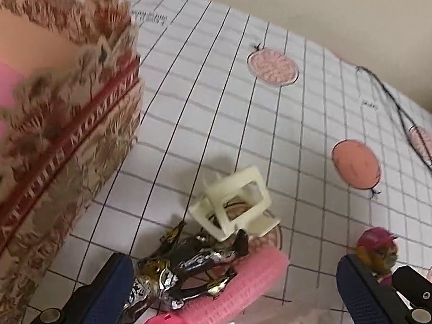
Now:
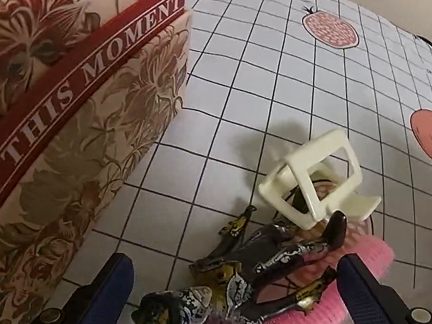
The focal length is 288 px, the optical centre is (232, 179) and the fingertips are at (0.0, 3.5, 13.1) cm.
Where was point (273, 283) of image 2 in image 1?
[193, 276]
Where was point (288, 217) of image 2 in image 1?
[208, 231]
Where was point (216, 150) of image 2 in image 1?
[161, 177]
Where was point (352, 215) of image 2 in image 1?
[253, 233]
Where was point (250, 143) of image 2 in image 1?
[187, 172]
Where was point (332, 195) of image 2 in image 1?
[241, 216]
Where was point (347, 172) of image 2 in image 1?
[259, 198]
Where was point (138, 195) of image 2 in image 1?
[103, 210]
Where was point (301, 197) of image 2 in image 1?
[216, 218]
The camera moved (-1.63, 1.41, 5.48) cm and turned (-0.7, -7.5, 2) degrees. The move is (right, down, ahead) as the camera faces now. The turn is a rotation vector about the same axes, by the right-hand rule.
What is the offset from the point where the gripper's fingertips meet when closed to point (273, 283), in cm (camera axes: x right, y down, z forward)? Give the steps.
Match in image 1: (193, 276)
Lens distortion: too large to triangulate
Depth by eye ≈ 11.3 cm
Right of the camera ≈ 1.7 cm
Down from the camera ≈ 4.3 cm
From the fingertips = (right, down, depth) - fingertips = (1.7, 4.3, 11.3) - (0.0, 3.5, 13.1) = (1.7, 0.8, -1.8) cm
Is that point where the fingertips would close? yes
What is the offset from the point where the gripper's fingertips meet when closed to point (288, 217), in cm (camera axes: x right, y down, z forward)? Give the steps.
Match in image 1: (208, 231)
Lens distortion: small
Corrected for the turn = (208, 231) rotated by (0.7, 7.5, -2) degrees = (248, 227)
Shift in x = 248 - 288 = -40 px
Pixels from centre = 248 - 232 = 16 px
Depth = (focal length × move right - pixels from centre × move ahead) / shift = (288 × (-1.63) - 16 × 5.48) / (-40) = (-469.44 - 87.68) / (-40) = -557.12 / (-40) = 13.9 cm
Right of the camera = (x - centre x) × depth / focal length = (288 - 232) × 13.9 / 288 = 2.7 cm
Down from the camera = (y - centre y) × depth / focal length = (217 - 179) × 13.9 / 288 = 1.8 cm
From the fingertips = (right, down, depth) - fingertips = (2.7, 1.8, 13.9) - (0.0, 3.5, 13.1) = (2.7, -1.7, 0.8) cm
Is that point where the fingertips would close? maybe
